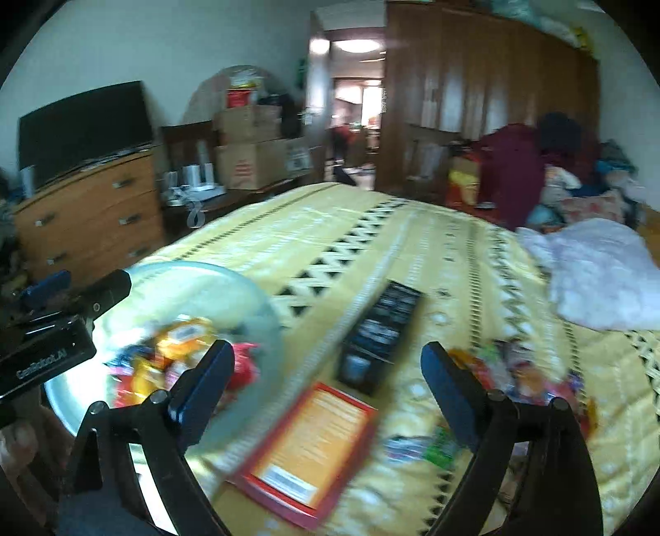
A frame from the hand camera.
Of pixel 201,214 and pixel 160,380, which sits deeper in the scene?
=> pixel 201,214
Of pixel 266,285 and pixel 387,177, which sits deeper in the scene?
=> pixel 387,177
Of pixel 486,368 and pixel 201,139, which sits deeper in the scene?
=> pixel 201,139
